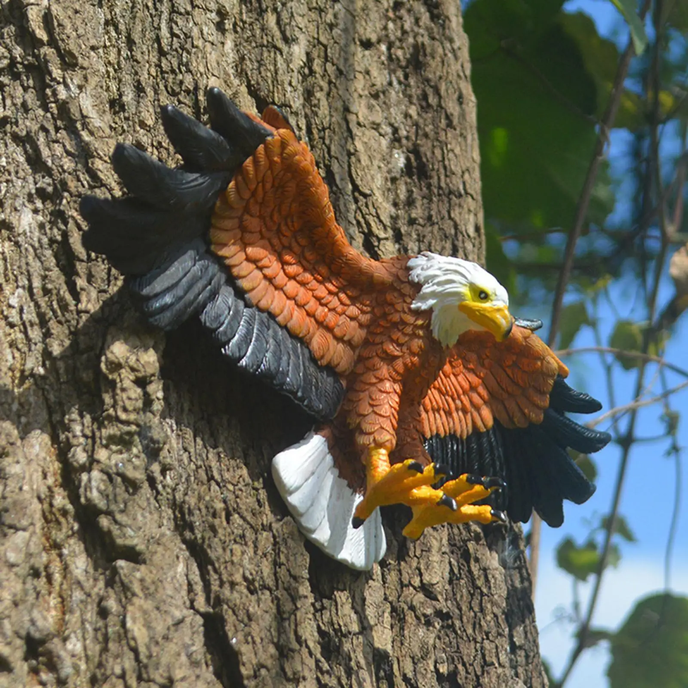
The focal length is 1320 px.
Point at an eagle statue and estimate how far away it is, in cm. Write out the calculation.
Location: (345, 340)
Edges: (118, 146), (559, 521)
Size in pixels = sqrt((559 - 118)**2 + (521 - 146)**2) = 579 px
Real size ~ 29.0 cm
Depth = focal length * real size / size in pixels = 1320 * 29.0 / 579 = 66.1 cm
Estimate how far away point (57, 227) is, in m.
0.65
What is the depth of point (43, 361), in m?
0.63
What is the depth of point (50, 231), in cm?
64.9
